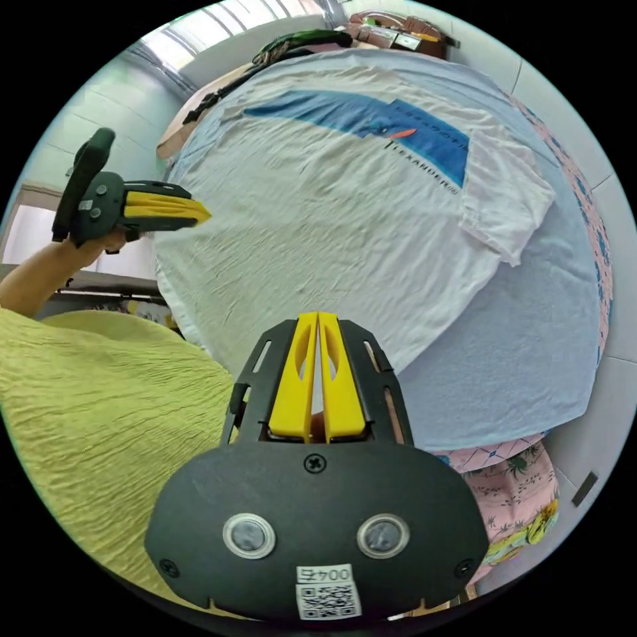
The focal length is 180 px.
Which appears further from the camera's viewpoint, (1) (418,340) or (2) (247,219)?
(2) (247,219)

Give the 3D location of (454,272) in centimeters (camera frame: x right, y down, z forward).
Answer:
(16.0, -6.2, 17.8)

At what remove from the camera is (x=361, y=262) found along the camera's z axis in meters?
0.205

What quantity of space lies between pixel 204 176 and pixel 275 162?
0.176m

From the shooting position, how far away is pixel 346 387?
7.3 cm

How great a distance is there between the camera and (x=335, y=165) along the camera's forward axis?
0.205 meters

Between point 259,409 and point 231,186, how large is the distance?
353 millimetres

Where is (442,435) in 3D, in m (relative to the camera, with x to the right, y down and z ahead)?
(0.166, 0.147, 0.188)

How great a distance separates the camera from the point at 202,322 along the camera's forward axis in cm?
26.7

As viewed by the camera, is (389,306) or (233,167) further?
(233,167)

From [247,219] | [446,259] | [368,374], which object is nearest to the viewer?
[368,374]

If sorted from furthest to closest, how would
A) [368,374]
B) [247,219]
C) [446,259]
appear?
[247,219]
[446,259]
[368,374]

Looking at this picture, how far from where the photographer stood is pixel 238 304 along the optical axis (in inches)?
9.79

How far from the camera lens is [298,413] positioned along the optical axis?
0.210 feet

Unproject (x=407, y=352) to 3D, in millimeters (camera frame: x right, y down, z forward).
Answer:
(102, 30, 195)

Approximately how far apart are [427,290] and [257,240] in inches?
9.02

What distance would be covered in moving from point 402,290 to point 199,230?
340 mm

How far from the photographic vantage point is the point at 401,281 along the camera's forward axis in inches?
7.69

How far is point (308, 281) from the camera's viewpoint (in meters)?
0.222

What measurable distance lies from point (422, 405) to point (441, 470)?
18.8 cm

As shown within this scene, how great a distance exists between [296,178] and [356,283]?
0.591 ft

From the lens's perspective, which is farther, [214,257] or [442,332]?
[214,257]

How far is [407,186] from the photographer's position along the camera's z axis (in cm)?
18.6
